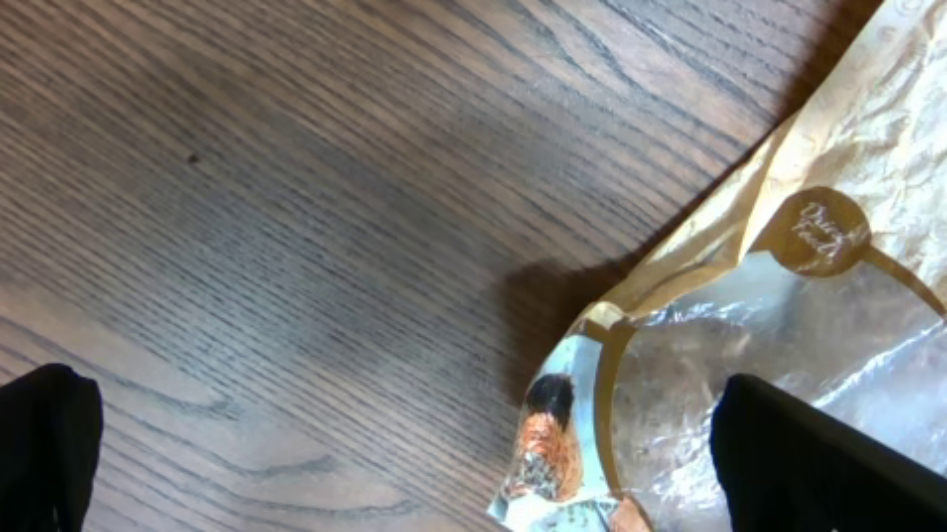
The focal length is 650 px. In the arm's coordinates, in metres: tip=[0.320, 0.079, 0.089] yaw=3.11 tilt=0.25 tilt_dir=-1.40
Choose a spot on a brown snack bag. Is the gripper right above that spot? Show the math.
Brown snack bag: at (830, 284)
Going straight down, the gripper lands at: (414, 220)
Error right in the image ~ 0.105 m
Error up in the image ~ -0.006 m
Image right, in the arm's axes = (cos(yaw), sin(yaw)) = (cos(3.11), sin(3.11)) = (-1.000, 0.032)
Image up, in the arm's axes = (-sin(yaw), cos(yaw)) = (-0.032, -1.000)
Move = error right * image right + error up * image up = 0.105 * (-1.000, 0.032) + (-0.006) * (-0.032, -1.000) = (-0.105, 0.009) m
Goal = tip + move = (0.320, 0.079) + (-0.105, 0.009) = (0.215, 0.088) m
Distance to move = sqrt((-0.105)**2 + 0.009**2) = 0.105 m
Lined up (within 0.02 m)? 0.105 >= 0.02, so no
